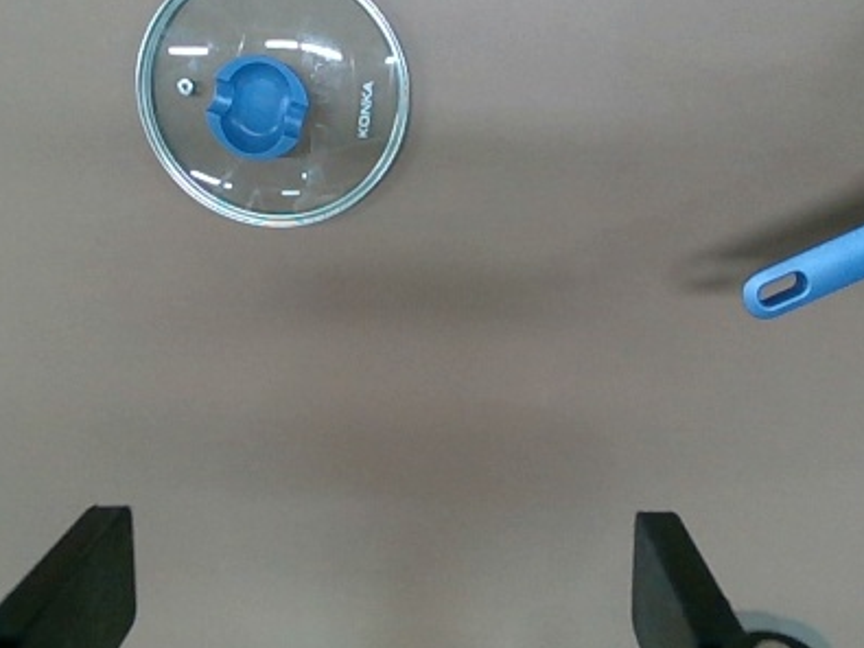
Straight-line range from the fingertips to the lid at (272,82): 361 millimeters.
